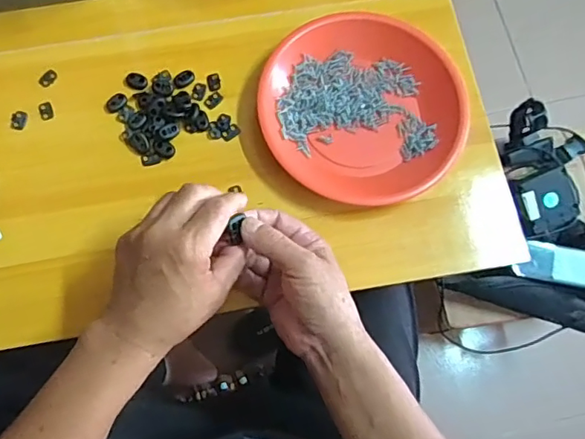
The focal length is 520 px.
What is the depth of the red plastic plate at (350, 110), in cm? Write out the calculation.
Edge pixels: (256, 109), (470, 109)
Actual span ≈ 20.6 cm
Span in the image = 470 − 256 = 214 px
Distance from the camera = focal length × actual span / span in the image = 520 × 20.6 / 214 = 50.1 cm
